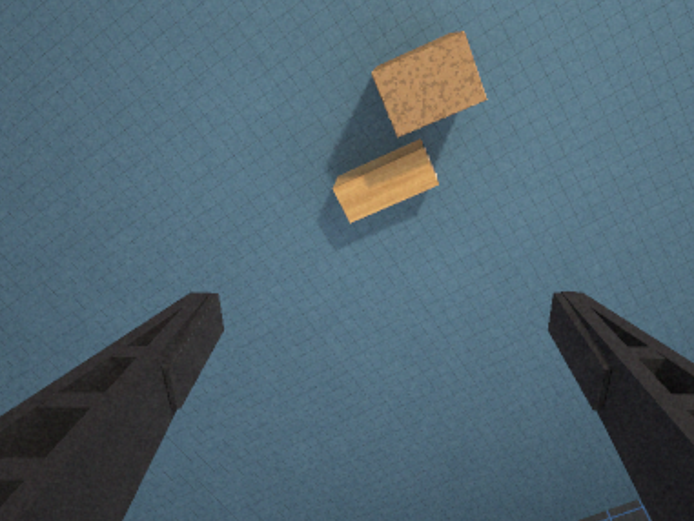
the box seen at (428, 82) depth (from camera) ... 34 cm
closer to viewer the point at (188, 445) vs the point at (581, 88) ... The point at (581, 88)
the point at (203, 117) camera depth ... 46 cm
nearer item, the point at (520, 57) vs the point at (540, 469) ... The point at (520, 57)
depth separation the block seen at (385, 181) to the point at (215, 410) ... 19 cm
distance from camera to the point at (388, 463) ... 63 cm
